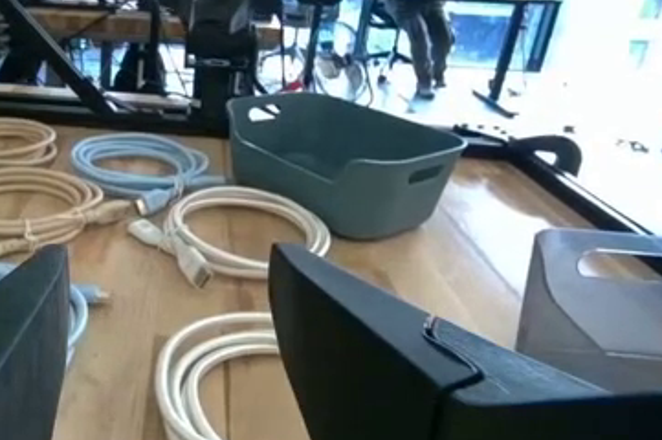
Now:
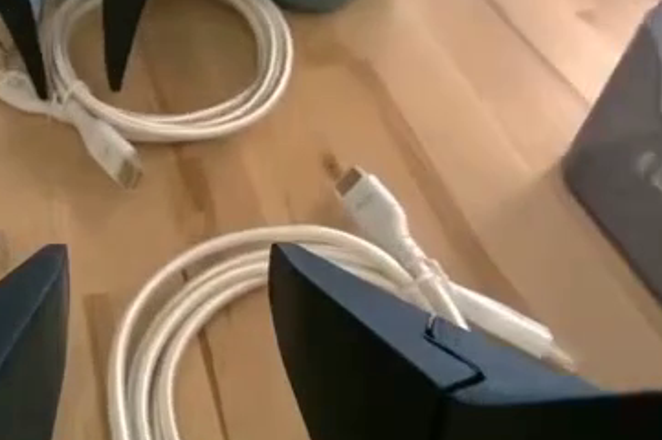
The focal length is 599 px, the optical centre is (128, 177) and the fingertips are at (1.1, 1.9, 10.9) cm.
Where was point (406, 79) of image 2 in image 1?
[410, 286]
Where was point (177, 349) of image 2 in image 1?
[205, 364]
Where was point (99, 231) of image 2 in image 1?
[174, 307]
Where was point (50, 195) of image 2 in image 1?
[147, 284]
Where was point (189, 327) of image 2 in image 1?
[217, 355]
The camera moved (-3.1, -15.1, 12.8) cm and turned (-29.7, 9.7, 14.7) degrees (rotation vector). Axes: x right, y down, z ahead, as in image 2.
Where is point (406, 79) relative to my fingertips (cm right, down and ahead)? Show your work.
In image 1: (410, 286)
Lens distortion: small
With the camera's turn undone = (410, 286) rotated by (29.7, -9.7, -14.7) degrees = (286, -93)
Parallax in y = -93 - 79 = -172 px
Pixels from centre = -93 - 177 = -270 px
Depth = (focal length · move down - pixels from centre · move ahead) / parallax = (599 · (-15.1) - (-270) · 12.8) / (-172) = (-9044.9 - (-3456)) / (-172) = -5588.9 / (-172) = 32.5 cm
Right of the camera ≈ 15.2 cm
Down from the camera ≈ -5.3 cm
Offset = (right, down, depth) - fingertips = (15.2, -5.3, 32.5) - (1.1, 1.9, 10.9) = (14.1, -7.2, 21.6) cm
Would the fingertips close on that exact spot? no
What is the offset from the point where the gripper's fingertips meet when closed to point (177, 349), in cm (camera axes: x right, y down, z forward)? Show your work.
In image 1: (205, 364)
Lens distortion: small
With the camera's turn undone = (205, 364) rotated by (29.7, -9.7, -14.7) degrees = (105, 36)
Parallax in y = 36 - 349 = -313 px
Pixels from centre = 36 - 177 = -141 px
Depth = (focal length · move down - pixels from centre · move ahead) / parallax = (599 · (-15.1) - (-141) · 12.8) / (-313) = (-9044.9 - (-1804.8)) / (-313) = -7240.1 / (-313) = 23.1 cm
Right of the camera = (x - centre x) · depth / focal length = (177 - 128) · 23.1 / 599 = 1.9 cm
Down from the camera = (y - centre y) · depth / focal length = (349 - 177) · 23.1 / 599 = 6.6 cm
Offset = (right, down, depth) - fingertips = (1.9, 6.6, 23.1) - (1.1, 1.9, 10.9) = (0.8, 4.7, 12.2) cm
Would the fingertips close on that exact spot? no
